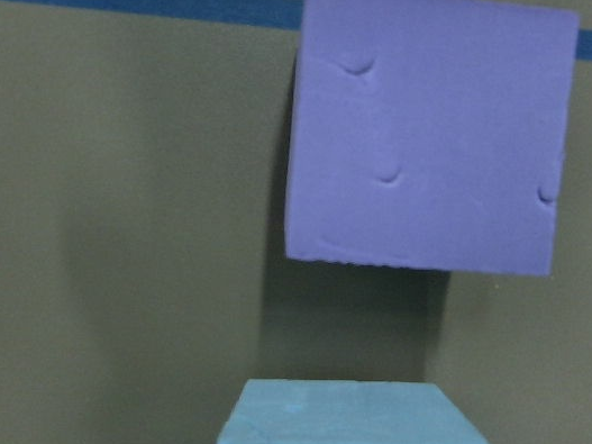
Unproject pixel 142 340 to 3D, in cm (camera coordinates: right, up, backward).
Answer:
(-5.2, -4.0, -17.7)

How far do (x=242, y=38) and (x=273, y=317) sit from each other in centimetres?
9.3

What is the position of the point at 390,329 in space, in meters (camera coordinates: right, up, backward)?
(0.033, -0.037, -0.180)

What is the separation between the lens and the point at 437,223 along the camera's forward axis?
116mm

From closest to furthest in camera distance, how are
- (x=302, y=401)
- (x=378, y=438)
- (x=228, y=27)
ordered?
(x=378, y=438) < (x=302, y=401) < (x=228, y=27)

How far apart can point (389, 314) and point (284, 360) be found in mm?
39

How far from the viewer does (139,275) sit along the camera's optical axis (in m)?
0.175

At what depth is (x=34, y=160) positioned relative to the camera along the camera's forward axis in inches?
6.66

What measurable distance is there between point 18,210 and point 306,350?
106 millimetres

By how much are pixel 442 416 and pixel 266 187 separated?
8.7 centimetres

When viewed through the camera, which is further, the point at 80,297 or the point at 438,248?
the point at 80,297

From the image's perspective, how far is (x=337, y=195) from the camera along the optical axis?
0.376ft

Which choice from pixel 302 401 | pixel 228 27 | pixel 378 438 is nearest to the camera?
pixel 378 438

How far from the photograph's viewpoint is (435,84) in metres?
0.113

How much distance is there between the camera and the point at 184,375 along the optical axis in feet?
0.587

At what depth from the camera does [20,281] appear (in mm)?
173

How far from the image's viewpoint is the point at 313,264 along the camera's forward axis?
0.177 m

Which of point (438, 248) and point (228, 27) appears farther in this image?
point (228, 27)

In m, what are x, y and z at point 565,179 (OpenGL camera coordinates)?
(0.093, 0.015, -0.177)

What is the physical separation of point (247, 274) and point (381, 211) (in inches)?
2.88

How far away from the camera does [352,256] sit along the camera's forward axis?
0.116m

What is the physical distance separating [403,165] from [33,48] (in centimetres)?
12.7

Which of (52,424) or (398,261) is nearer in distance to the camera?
(398,261)
